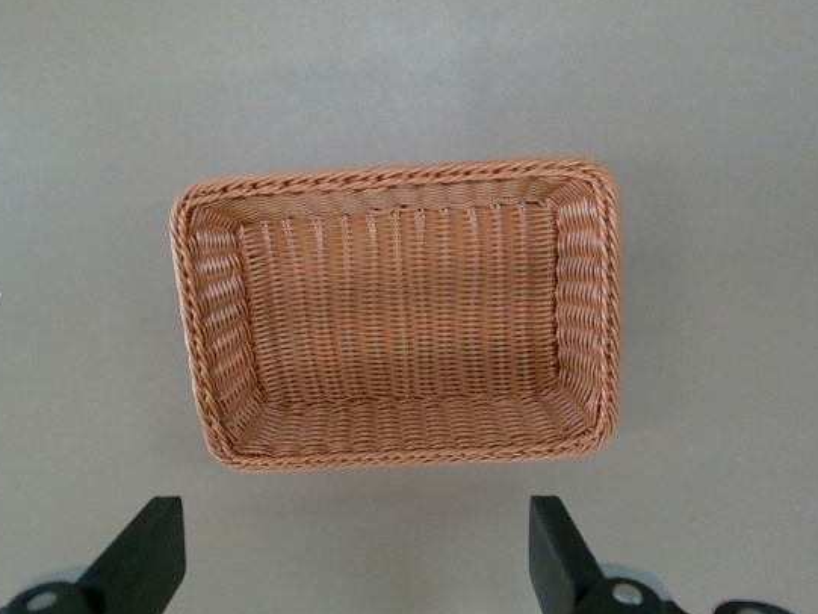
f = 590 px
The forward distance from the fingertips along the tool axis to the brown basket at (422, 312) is 35 centimetres.
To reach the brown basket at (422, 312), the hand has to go right.
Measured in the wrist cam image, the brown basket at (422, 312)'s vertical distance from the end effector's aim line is 1 centimetre up.
